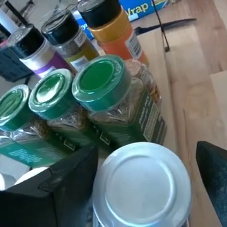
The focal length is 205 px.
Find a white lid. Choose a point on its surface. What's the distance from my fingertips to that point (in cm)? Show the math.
Where the fingertips would meet: at (148, 151), depth ≈ 11.0 cm
White lid: at (116, 190), depth ≈ 8.4 cm
Forward = object depth − fingertip depth = 8.4 − 11.0 = -2.6 cm
Right of the fingertips ≈ -1.6 cm
Down from the fingertips ≈ 1.2 cm
Distance = √(forward² + right² + down²) = √((-2.6)² + (-1.6)² + 1.2²) = 3.3 cm
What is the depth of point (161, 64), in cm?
28.4
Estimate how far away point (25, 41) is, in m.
0.25
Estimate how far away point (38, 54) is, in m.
0.27
